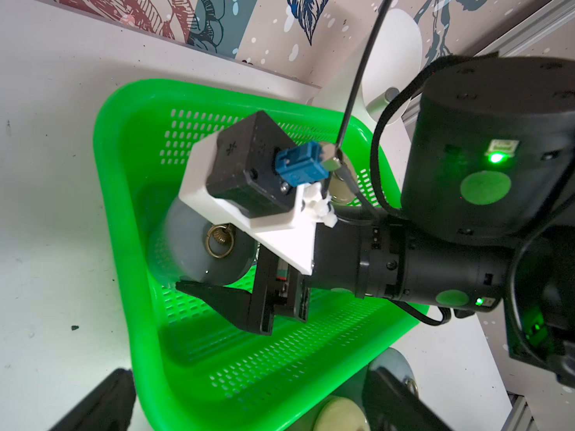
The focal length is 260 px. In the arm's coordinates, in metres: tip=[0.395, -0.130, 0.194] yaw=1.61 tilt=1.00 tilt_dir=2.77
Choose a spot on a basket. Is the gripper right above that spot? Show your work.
Basket: pixel (124, 170)
Going straight down, the gripper lands at: (144, 362)
Error right in the image ≈ -0.051 m
Error up in the image ≈ 0.115 m
Image right, in the arm's axes = (cos(yaw), sin(yaw)) = (cos(1.61), sin(1.61)) = (-0.039, 0.999)
Image up, in the arm's axes = (-sin(yaw), cos(yaw)) = (-0.999, -0.039)
Move = error right × image right + error up × image up = -0.051 × (-0.039, 0.999) + 0.115 × (-0.999, -0.039) = (-0.113, -0.055) m
Goal = tip + move = (0.395, -0.130) + (-0.113, -0.055) = (0.282, -0.185) m
Length of the move = √((-0.113)² + (-0.055)²) = 0.126 m
Lined up (within 0.02 m)? 0.126 ≥ 0.02, so no
